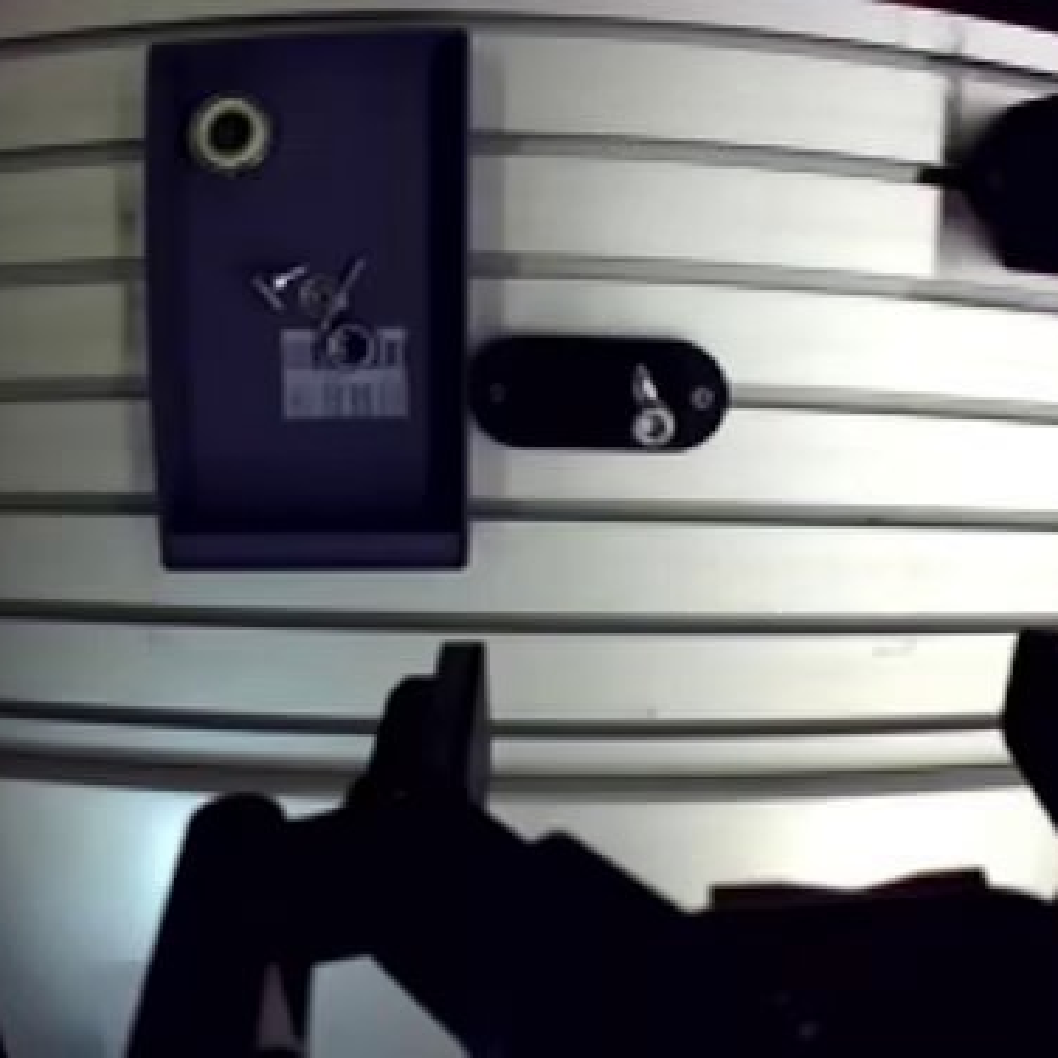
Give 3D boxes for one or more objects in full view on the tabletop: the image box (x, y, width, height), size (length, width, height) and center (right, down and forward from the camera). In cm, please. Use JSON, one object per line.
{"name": "black oval plate", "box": [470, 335, 259, 118], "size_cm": [10.2, 4.3, 1.9], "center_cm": [2.8, -5.5, 43.2]}
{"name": "dark blue tray", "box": [146, 31, 321, 537], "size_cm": [21.2, 12.8, 3.0], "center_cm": [-8.9, -9.2, 41.3]}

